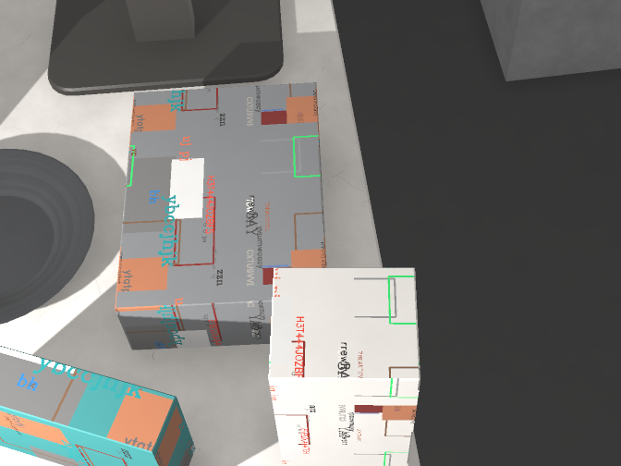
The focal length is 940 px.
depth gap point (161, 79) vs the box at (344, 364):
0.38 m
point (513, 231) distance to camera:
1.85 m
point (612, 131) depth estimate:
1.97 m
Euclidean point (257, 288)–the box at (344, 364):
0.20 m
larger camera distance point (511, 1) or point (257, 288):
point (511, 1)
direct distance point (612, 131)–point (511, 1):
0.34 m
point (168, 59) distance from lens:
0.87 m
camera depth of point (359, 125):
2.01 m
